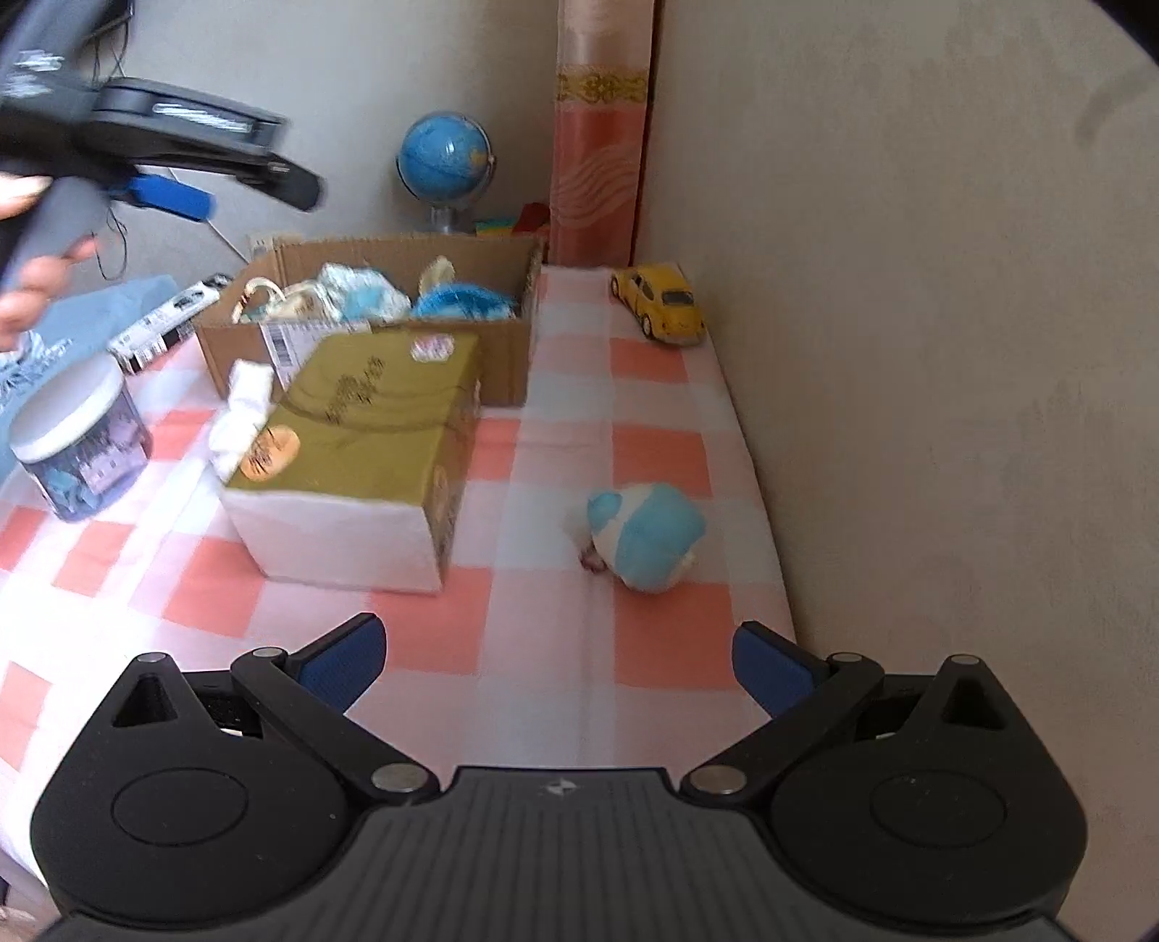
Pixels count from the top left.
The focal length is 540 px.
(1) Turning the image 90 degrees clockwise, in which half would the box at 348,488 land, bottom or top? Answer in JSON.
Solution: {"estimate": "top"}
(2) In the camera's view, should the gripper head left or right to get from the globe at 444,155 to the jar at 98,440? Answer in JSON.
Solution: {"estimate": "left"}
(3) Pulled directly away from the camera, would the yellow toy car at 653,292 lead the way ahead of the jar at 98,440? Answer in JSON.
Solution: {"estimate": "yes"}
(4) Which would you need a bigger bag to carry, the blue-and-white soft toy at 645,527 or the globe at 444,155? Answer in JSON.
Solution: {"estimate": "the globe"}
(5) If the arm slides the jar at 98,440 to the right in the image, does that move it toward or away from the globe at 444,155? Answer in JSON.
Solution: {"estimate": "toward"}
(6) Would the yellow toy car at 653,292 take up less of the picture if it were relocated to the jar at 98,440's position? Answer in JSON.
Solution: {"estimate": "no"}
